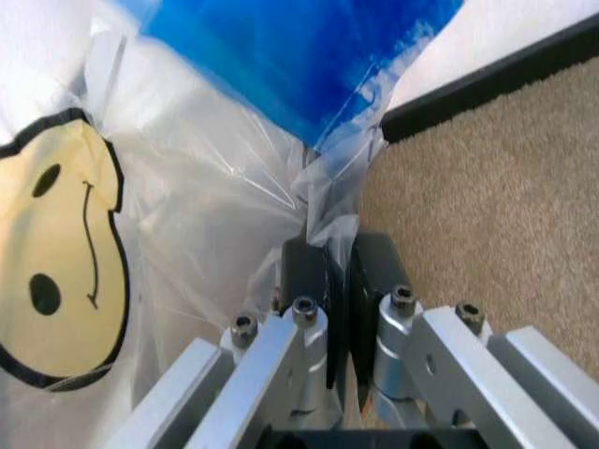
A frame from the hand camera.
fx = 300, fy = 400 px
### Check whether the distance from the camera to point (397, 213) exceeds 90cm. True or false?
false

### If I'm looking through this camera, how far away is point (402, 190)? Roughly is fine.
Point (402, 190) sits about 44cm away.

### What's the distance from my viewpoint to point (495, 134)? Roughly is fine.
I'd say 41cm.

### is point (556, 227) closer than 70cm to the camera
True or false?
true

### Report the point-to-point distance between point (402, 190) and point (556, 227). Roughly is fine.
~18cm

